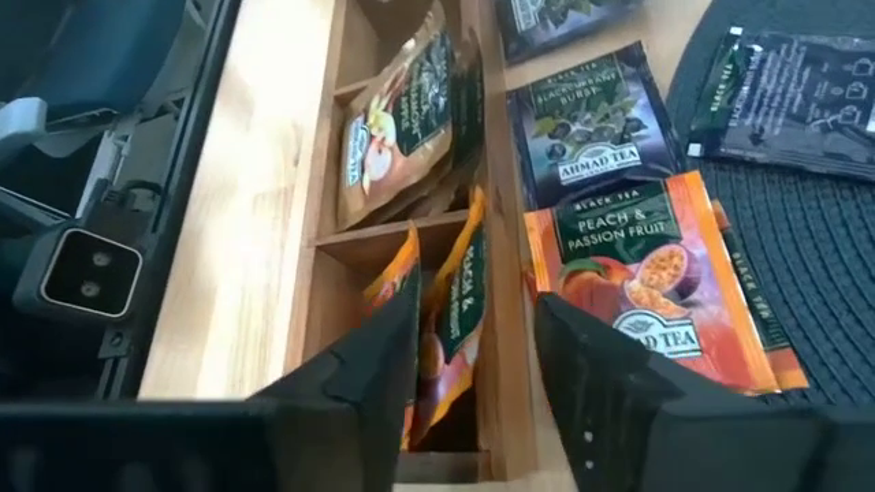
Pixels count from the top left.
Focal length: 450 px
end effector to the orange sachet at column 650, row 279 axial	45 millimeters
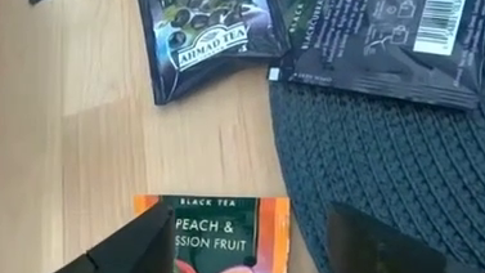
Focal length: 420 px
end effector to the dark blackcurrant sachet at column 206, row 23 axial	101 millimeters
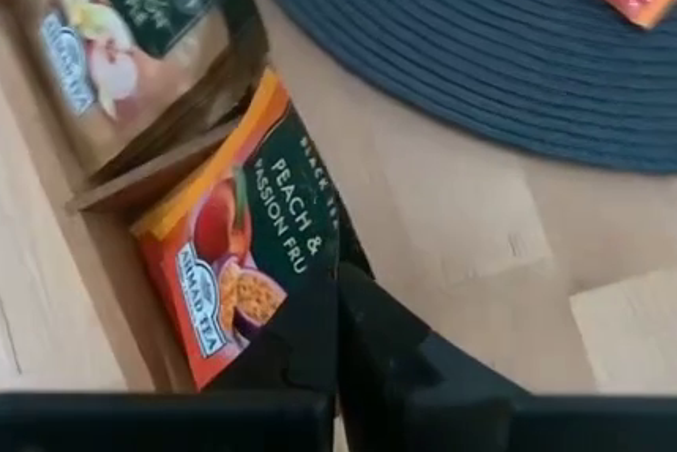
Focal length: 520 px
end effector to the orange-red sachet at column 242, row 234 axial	27 millimeters
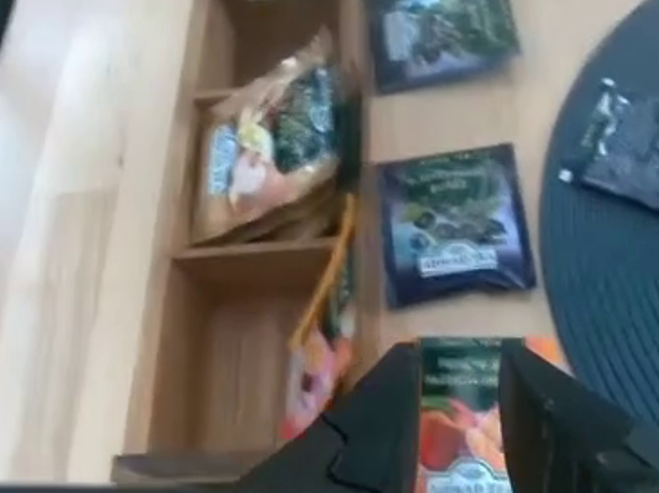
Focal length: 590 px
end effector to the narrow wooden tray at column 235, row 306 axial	130 millimeters
